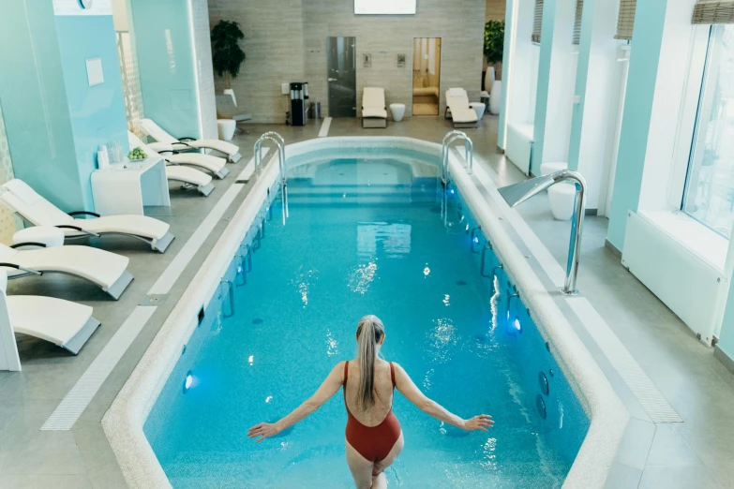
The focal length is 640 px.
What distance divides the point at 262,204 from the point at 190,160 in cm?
157

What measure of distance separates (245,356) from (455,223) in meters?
4.65

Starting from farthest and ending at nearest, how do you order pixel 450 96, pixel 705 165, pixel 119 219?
pixel 450 96, pixel 119 219, pixel 705 165

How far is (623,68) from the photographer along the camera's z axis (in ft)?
27.4

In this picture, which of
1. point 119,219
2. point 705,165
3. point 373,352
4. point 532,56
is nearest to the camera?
point 373,352

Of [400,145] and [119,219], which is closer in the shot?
[119,219]

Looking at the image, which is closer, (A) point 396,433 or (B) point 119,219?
(A) point 396,433

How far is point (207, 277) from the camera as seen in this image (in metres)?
6.64

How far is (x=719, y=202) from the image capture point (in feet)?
19.9

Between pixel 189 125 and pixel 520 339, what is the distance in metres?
8.85

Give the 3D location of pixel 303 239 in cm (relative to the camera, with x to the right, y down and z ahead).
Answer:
(-90, -7, 909)

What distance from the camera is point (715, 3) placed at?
5617 millimetres

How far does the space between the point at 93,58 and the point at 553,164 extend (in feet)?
21.9

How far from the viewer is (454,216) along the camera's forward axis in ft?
32.8

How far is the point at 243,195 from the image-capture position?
998cm

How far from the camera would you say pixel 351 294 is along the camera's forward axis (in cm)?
723

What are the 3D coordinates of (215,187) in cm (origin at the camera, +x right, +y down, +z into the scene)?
(-247, -92, 1046)

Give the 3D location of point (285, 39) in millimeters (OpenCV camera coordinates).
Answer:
(-2134, -5359, 16859)

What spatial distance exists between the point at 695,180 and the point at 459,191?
188 inches

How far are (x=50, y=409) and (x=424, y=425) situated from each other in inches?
106

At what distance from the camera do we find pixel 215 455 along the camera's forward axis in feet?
15.2

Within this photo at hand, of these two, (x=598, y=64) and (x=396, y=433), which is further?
(x=598, y=64)

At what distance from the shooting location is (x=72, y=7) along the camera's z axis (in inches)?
304
